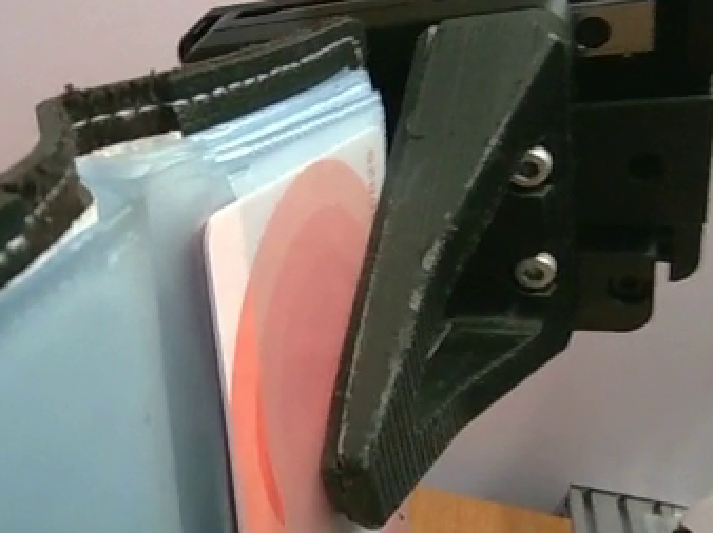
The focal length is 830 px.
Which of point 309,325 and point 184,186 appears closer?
point 184,186

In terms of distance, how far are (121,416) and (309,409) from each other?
3.3 cm

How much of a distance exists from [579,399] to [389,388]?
0.684 metres

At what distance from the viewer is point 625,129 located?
0.156 metres

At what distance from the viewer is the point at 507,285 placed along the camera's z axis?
0.152 meters

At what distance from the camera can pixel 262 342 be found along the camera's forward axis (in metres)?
0.092

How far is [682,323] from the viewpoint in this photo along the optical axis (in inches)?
28.53

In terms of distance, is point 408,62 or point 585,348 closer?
point 408,62

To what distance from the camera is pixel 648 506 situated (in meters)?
0.768

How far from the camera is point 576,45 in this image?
0.153m

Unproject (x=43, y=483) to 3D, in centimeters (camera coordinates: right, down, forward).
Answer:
(-2.6, 1.8, 6.5)

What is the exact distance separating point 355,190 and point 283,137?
0.060ft

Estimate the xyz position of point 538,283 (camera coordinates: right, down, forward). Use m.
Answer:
(0.031, 0.003, 0.150)

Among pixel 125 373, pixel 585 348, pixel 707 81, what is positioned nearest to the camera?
pixel 125 373

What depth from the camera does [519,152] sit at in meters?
0.131

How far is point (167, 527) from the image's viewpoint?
0.262 feet

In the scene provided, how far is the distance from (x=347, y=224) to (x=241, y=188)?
27mm

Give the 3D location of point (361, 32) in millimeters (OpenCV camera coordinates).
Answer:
(0, -36, 131)

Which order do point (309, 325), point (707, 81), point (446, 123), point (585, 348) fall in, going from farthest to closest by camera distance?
point (585, 348), point (707, 81), point (446, 123), point (309, 325)

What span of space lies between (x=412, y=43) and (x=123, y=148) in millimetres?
76

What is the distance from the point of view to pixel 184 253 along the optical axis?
0.268ft

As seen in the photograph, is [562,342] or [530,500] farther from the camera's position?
[530,500]

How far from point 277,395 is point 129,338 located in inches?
0.97
